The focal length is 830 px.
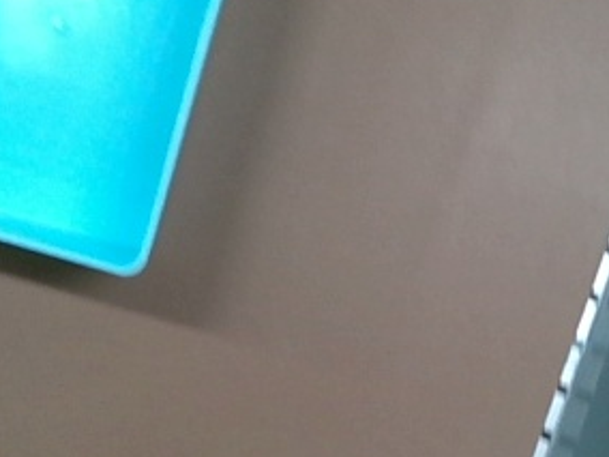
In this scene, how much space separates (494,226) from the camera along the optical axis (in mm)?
663

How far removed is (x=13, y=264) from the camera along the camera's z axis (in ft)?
2.10

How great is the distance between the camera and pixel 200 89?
647 mm

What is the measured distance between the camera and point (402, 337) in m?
0.66

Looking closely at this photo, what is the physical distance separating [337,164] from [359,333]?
13.5 cm

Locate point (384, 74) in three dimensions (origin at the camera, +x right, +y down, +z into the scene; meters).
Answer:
(0.064, -0.121, 0.657)

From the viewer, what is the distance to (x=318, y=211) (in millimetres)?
653

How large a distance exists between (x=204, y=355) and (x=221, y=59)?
23.0 cm

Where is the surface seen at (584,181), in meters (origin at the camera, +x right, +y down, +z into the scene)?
(0.227, -0.038, 0.668)

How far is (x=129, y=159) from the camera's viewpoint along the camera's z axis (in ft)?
2.11

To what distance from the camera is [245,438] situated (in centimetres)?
65.0

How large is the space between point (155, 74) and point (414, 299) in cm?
26.8

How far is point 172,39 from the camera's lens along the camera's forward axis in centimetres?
64.5

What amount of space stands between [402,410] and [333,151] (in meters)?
0.21

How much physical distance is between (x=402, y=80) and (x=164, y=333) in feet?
0.89

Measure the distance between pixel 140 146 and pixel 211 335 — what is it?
15.6 centimetres

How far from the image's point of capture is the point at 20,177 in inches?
25.11

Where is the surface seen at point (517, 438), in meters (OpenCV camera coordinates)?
(0.173, 0.171, 0.664)
